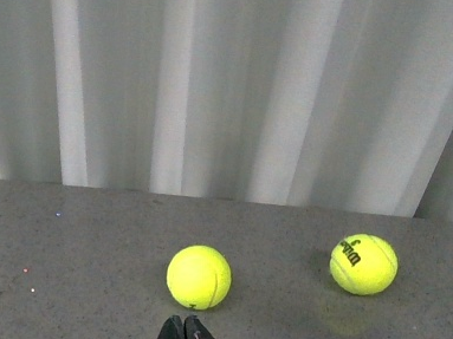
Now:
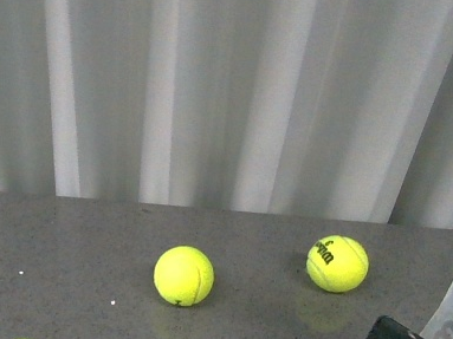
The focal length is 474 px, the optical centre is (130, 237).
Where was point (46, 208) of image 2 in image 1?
[52, 198]
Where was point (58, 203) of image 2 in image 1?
[65, 193]
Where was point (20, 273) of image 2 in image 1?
[24, 271]
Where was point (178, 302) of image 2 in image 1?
[192, 306]
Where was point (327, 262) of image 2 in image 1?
[353, 264]
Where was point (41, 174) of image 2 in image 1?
[47, 162]
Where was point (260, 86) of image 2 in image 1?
[283, 70]
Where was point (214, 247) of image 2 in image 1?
[230, 243]
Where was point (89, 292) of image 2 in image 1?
[97, 292]
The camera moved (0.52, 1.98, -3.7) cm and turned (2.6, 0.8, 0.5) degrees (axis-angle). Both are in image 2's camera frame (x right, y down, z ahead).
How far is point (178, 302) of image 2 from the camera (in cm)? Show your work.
Same point in image 1: (192, 306)
Lens distortion: small
With the camera's turn undone = (192, 306) rotated by (-2.6, -0.8, -0.5) degrees = (186, 327)
Parallax in y = 327 - 302 = 25 px
Pixels from centre = 327 - 237 = 90 px
Depth = (focal length × move down - pixels from centre × move ahead) / parallax = (474 × 1.98 - 90 × (-3.7)) / 25 = (938.52 - (-333)) / 25 = 1271.52 / 25 = 50.9 cm
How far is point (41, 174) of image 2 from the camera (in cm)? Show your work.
Same point in image 1: (47, 162)
Lens distortion: small
With the camera's turn undone = (47, 162) rotated by (-2.6, -0.8, -0.5) degrees = (40, 184)
Parallax in y = 184 - 174 = 10 px
Pixels from centre = 184 - 237 = -53 px
Depth = (focal length × move down - pixels from centre × move ahead) / parallax = (474 × 1.98 - (-53) × (-3.7)) / 10 = (938.52 - 196.1) / 10 = 742.42 / 10 = 74.2 cm
